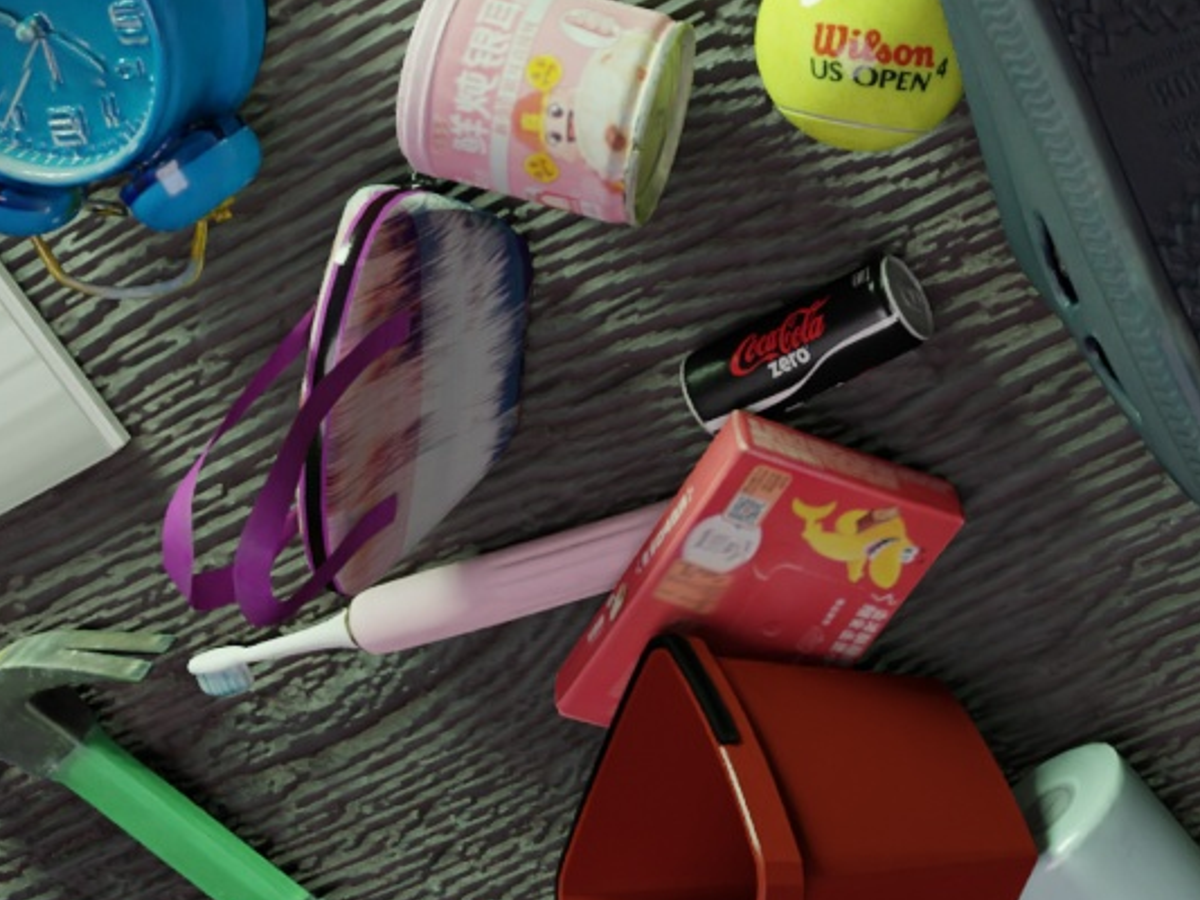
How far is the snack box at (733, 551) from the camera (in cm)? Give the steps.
Endpoints: (796, 429), (597, 726)
Actual size: about 12.2 cm
Size in pixels = sqrt((796 - 597)^2 + (726 - 429)^2) = 358 px
Focal length: about 2070 px
Distance = focal length * actual size / size in pixels = 2070 * 12.2 / 358 = 70.5 cm
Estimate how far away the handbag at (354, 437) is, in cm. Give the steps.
Endpoints: (492, 213), (247, 621)
Actual size: about 14.8 cm
Size in pixels = sqrt((492 - 247)^2 + (621 - 213)^2) = 476 px
Distance = focal length * actual size / size in pixels = 2070 * 14.8 / 476 = 64.4 cm
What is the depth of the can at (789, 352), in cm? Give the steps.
Endpoints: (686, 404), (923, 287)
Actual size: about 8.7 cm
Size in pixels = sqrt((923 - 686)^2 + (404 - 287)^2) = 264 px
Distance = focal length * actual size / size in pixels = 2070 * 8.7 / 264 = 68.2 cm
